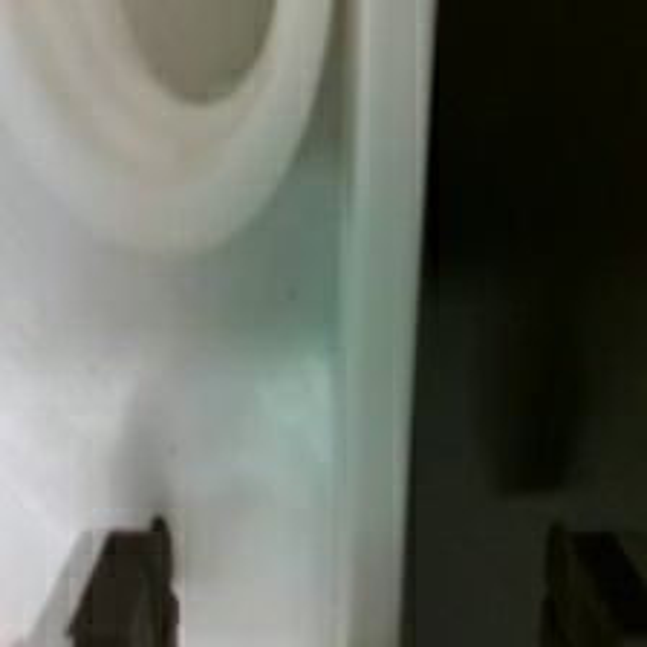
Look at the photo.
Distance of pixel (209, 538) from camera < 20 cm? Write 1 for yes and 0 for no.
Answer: 1
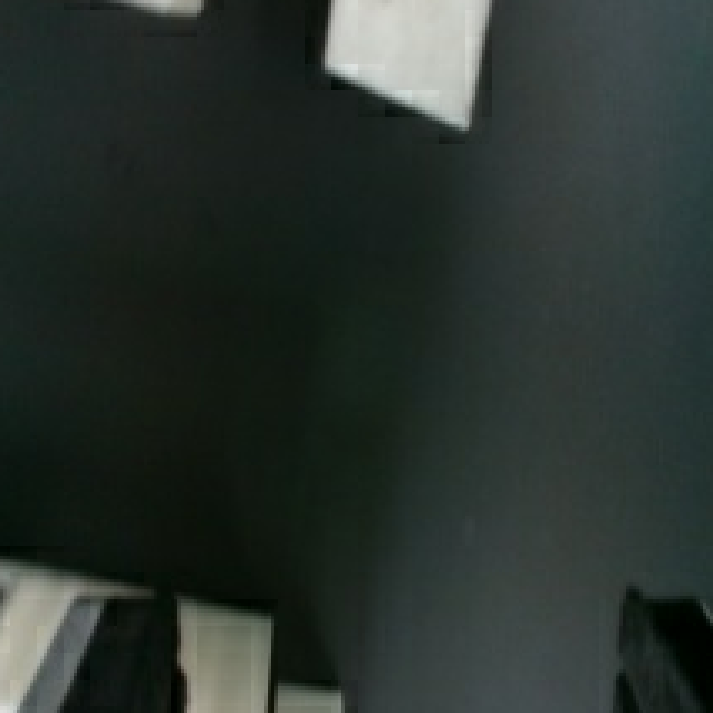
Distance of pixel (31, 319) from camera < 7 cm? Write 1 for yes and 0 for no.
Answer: 0
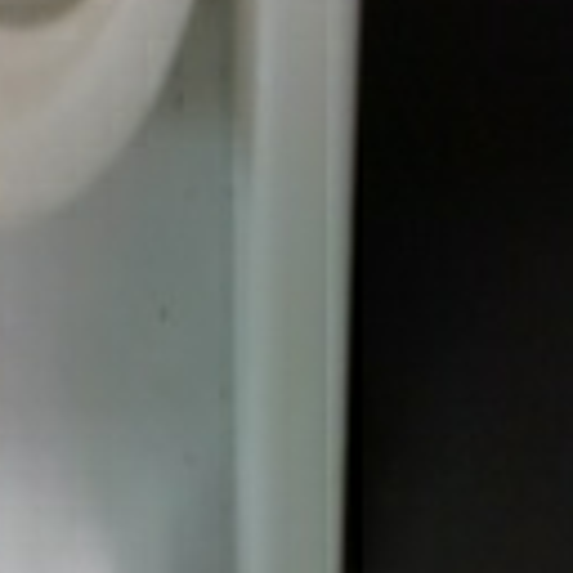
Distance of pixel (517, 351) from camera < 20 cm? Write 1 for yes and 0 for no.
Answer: 1
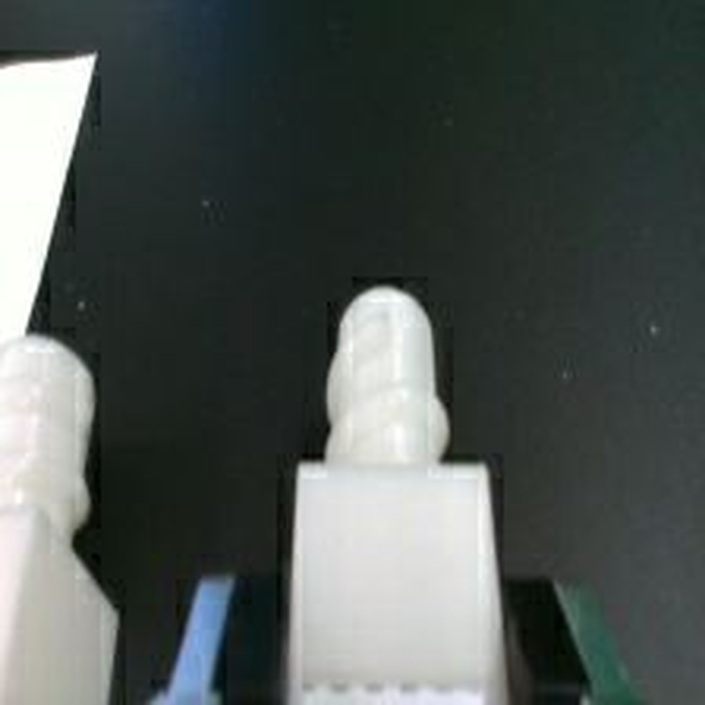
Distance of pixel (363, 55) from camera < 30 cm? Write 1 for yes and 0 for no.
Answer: 1
